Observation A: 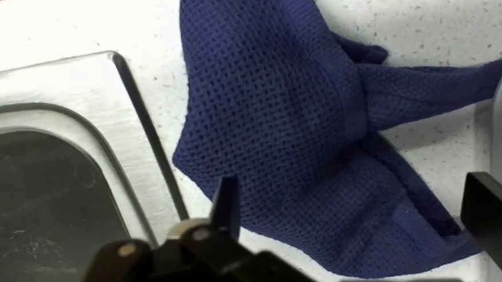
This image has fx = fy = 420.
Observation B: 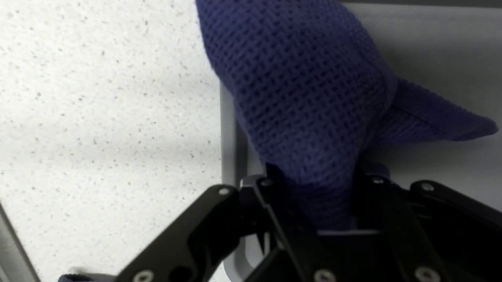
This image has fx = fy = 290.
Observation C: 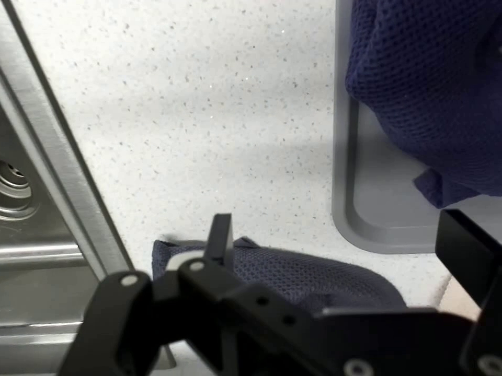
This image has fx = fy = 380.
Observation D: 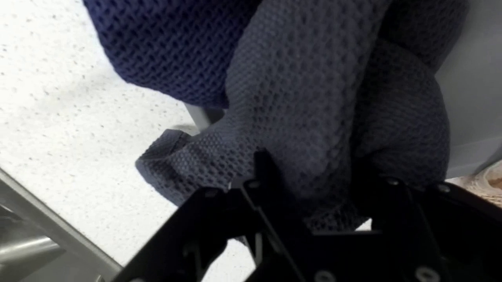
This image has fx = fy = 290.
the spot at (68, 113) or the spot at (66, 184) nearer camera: spot at (68, 113)
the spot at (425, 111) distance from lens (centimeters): 13.2
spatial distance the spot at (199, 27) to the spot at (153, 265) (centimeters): 10.2
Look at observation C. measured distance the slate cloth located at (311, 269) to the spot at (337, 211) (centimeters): 6.8
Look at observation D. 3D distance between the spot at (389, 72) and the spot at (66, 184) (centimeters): 30.5
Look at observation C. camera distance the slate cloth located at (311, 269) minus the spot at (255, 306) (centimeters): 27.3
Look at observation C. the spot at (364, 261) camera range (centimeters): 38.4
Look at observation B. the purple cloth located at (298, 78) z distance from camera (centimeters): 12.9
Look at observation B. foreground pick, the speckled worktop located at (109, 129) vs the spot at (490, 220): spot at (490, 220)
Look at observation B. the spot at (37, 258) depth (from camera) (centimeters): 30.3
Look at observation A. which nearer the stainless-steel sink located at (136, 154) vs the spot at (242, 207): spot at (242, 207)
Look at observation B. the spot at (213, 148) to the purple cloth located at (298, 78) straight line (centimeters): 12.8
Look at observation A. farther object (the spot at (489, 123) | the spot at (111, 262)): spot at (489, 123)
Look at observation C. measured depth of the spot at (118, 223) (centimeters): 37.7
